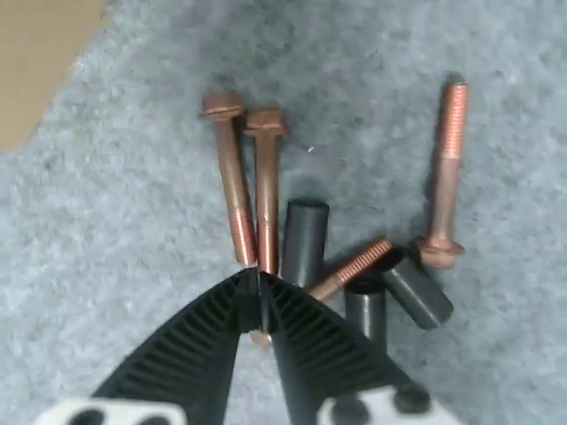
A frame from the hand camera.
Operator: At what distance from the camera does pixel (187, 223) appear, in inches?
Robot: approx. 7.2 inches
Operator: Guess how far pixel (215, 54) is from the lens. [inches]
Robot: approx. 6.6 inches
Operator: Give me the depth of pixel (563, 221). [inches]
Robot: approx. 6.9 inches
